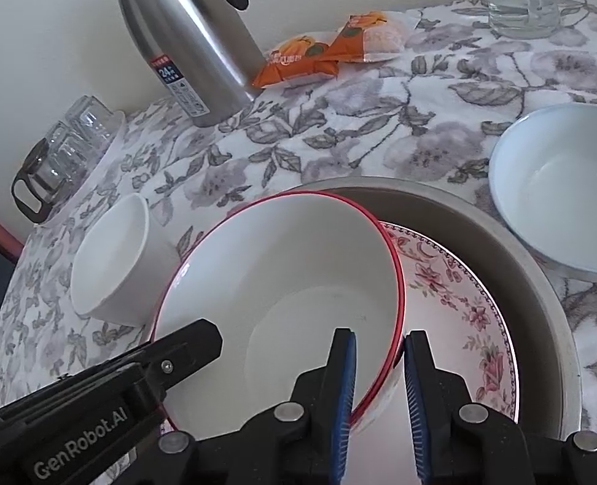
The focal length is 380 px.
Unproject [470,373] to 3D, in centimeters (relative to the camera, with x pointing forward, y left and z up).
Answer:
(14.4, -7.2, -5.8)

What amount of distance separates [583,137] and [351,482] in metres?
0.228

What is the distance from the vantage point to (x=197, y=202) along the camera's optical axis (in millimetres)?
376

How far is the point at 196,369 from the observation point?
0.145 metres

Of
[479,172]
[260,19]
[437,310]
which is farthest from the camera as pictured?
[260,19]

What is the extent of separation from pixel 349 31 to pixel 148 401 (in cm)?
38.7

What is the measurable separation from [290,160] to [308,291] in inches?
7.07

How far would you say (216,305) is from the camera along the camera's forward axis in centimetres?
18.3

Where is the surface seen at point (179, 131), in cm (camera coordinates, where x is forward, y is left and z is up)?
(49.9, 17.2, 15.3)

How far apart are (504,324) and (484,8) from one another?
16.21 inches

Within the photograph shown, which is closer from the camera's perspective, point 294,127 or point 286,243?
point 286,243

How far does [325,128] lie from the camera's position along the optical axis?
33.8 cm

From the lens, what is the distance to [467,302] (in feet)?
0.493

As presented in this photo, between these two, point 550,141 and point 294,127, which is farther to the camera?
point 294,127

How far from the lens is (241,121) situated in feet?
1.391

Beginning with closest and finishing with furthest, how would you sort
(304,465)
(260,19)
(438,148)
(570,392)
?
(304,465) < (570,392) < (438,148) < (260,19)

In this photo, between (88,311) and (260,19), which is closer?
(88,311)

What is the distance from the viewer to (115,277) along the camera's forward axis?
1.176 feet

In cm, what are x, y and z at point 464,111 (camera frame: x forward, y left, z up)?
(27.2, -13.1, 10.8)

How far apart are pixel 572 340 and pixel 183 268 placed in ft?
0.551

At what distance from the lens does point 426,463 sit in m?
0.066

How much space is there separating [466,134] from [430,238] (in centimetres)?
14.1

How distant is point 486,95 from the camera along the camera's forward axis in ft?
0.864
